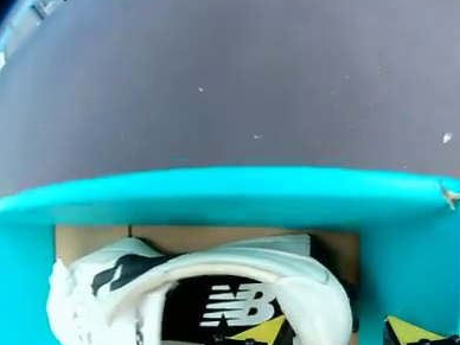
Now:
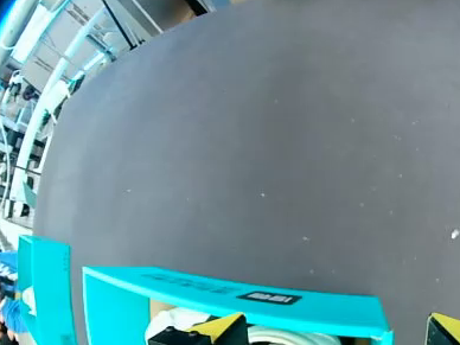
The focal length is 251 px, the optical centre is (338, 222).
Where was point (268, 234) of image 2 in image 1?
[205, 136]
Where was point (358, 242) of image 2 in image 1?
[331, 139]
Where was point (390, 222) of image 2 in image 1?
[371, 117]
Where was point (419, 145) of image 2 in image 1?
[396, 46]
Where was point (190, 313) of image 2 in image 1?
[92, 259]
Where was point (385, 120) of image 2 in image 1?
[358, 20]
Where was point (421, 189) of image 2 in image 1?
[403, 86]
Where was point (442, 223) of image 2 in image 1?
[431, 125]
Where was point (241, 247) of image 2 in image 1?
[166, 159]
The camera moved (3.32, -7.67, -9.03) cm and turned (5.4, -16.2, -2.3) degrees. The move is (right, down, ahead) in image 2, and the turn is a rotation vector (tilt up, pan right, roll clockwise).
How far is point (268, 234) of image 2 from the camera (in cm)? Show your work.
Same point in image 1: (205, 136)
Lens distortion: too large to triangulate
Depth ~ 31.7 cm
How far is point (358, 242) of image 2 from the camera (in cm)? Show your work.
Same point in image 1: (331, 139)
Lens distortion: small
Corrected for the turn = (331, 139) rotated by (-5.4, 16.2, 2.3) degrees = (406, 164)
Parallax in y = 164 - 242 = -78 px
Pixels from centre = 164 - 222 = -58 px
Depth = (focal length * move down - pixels from centre * move ahead) / parallax = (251 * (-7.67) - (-58) * (-9.03)) / (-78) = (-1925.17 - 523.74) / (-78) = -2448.91 / (-78) = 31.4 cm
